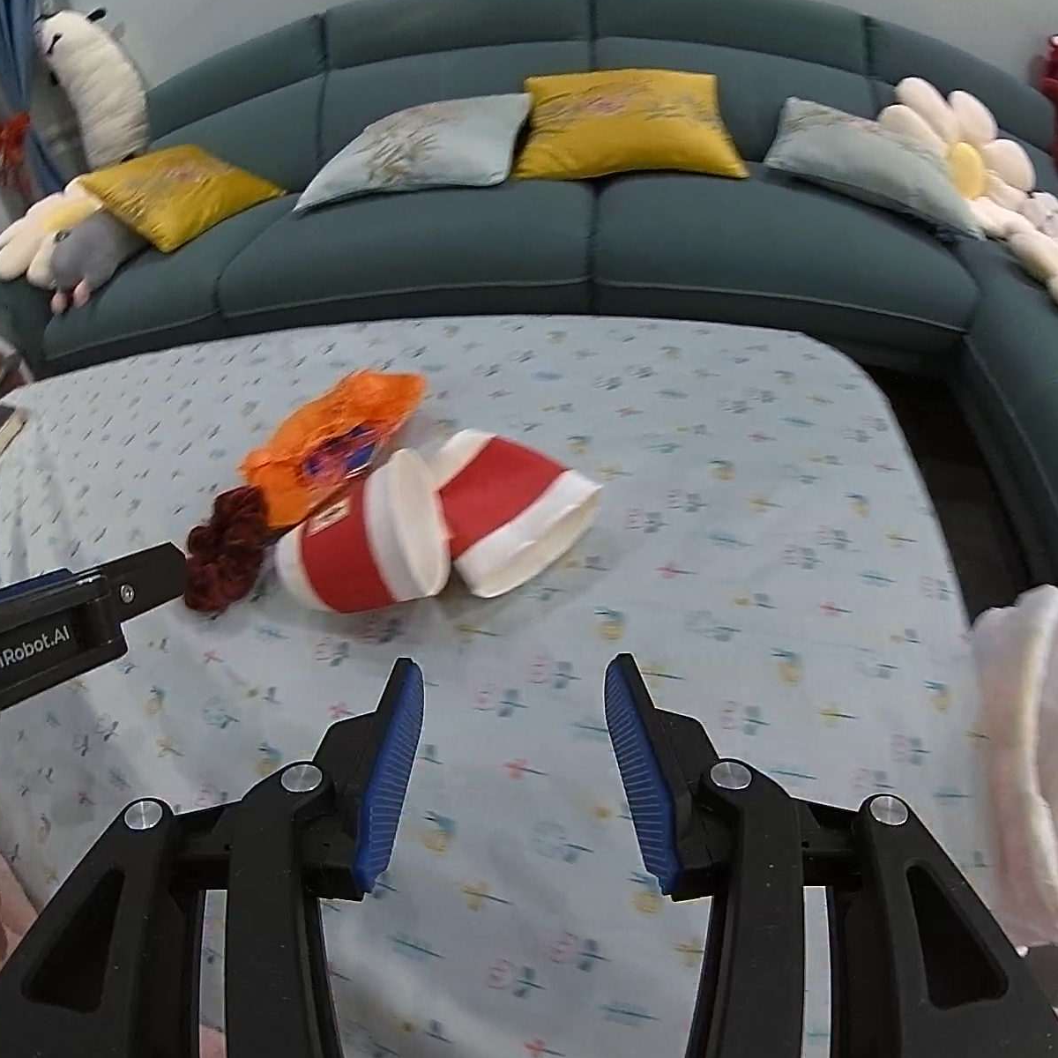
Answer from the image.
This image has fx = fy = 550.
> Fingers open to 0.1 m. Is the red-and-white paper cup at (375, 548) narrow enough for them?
yes
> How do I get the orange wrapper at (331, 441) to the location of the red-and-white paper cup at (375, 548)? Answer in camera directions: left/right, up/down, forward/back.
right by 0.065 m; down by 0.075 m; back by 0.116 m
